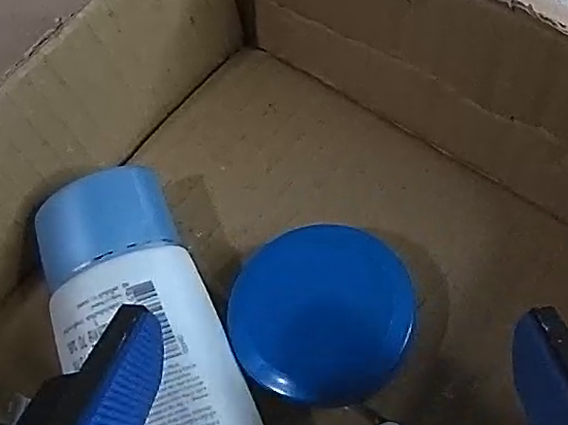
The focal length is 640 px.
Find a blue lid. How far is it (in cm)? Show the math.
Position in the image: (323, 301)
Edges: (228, 315), (414, 315)
Size in the image = 414 − 228 = 186 px
Actual size ≈ 4.9 cm
Depth = focal length × actual size ÷ size in the image = 640 × 4.9 ÷ 186 = 16.9 cm
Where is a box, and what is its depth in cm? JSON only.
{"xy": [289, 73], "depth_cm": 22.6}
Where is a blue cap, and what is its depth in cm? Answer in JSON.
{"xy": [105, 214], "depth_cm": 17.1}
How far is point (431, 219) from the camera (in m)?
0.19
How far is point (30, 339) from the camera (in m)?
0.18
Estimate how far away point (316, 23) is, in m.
0.21
